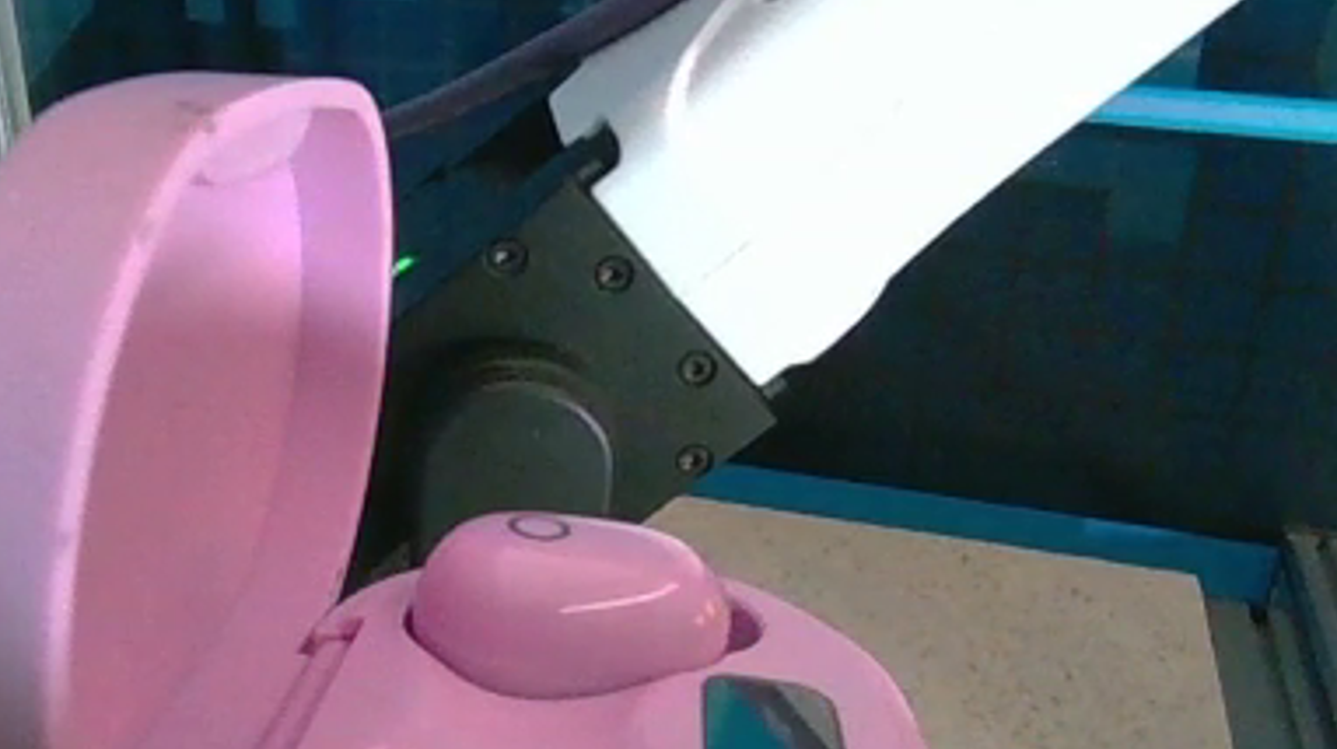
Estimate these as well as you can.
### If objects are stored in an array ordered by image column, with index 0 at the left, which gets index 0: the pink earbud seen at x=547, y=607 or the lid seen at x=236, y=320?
the lid

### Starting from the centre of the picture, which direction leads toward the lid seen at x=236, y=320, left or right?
left

